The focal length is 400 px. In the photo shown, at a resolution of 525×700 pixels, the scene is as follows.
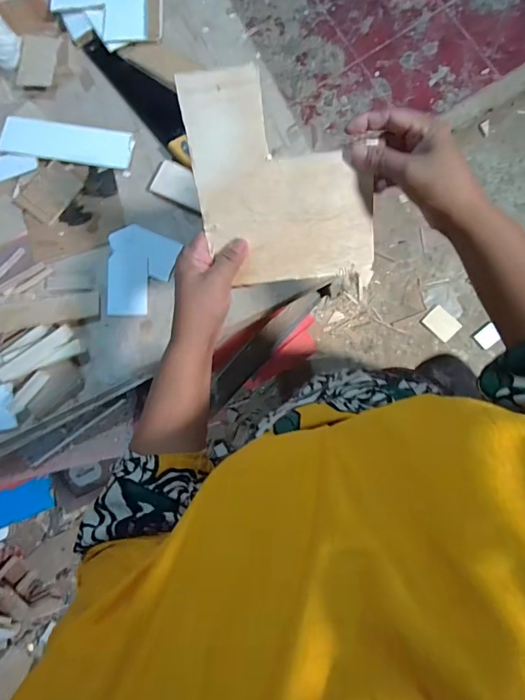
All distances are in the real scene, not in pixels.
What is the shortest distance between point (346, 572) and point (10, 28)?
0.94 m

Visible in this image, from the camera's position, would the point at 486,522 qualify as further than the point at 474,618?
Yes

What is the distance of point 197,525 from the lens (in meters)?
0.26

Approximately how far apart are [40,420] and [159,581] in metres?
0.51

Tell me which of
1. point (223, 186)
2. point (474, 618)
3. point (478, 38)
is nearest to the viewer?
point (474, 618)

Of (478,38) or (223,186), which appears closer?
(223,186)

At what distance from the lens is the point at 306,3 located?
4.011 feet

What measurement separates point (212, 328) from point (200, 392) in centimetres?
6.6

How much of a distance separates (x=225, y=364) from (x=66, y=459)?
0.33 metres

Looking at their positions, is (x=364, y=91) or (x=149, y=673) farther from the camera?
(x=364, y=91)

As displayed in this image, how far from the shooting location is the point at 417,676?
0.15m

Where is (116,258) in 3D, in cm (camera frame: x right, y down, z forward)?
(-23.2, -14.8, 64.6)

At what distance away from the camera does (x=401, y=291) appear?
125.2cm

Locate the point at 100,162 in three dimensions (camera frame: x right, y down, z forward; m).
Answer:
(-0.266, -0.311, 0.662)

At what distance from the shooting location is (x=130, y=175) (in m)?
0.65

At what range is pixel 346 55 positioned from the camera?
1194 millimetres

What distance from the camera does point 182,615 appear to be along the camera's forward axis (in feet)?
0.71

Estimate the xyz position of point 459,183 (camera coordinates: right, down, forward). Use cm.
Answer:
(16.4, -13.9, 32.2)

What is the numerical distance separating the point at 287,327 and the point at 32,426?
452mm

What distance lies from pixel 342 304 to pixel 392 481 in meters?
1.09

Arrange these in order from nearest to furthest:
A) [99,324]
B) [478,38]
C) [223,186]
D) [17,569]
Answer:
[223,186]
[99,324]
[478,38]
[17,569]

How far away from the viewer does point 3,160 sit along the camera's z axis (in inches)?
26.81

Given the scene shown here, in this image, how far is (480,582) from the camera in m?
0.16
